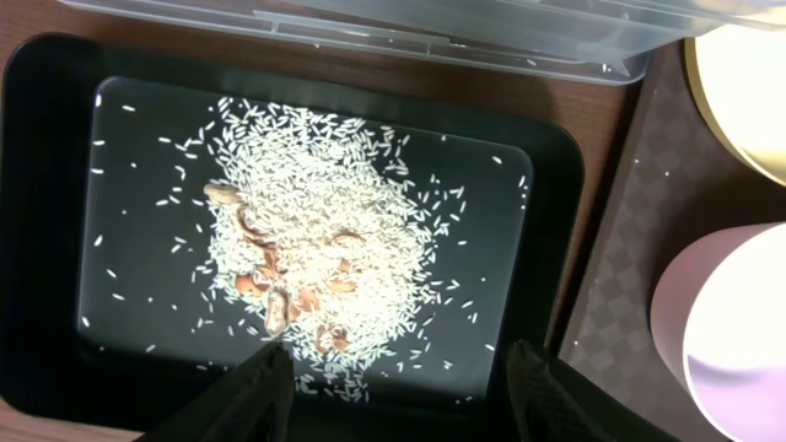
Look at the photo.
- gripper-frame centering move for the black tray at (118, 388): 15.7 centimeters left, 11.1 centimeters down
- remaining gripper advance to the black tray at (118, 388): 8.8 centimeters
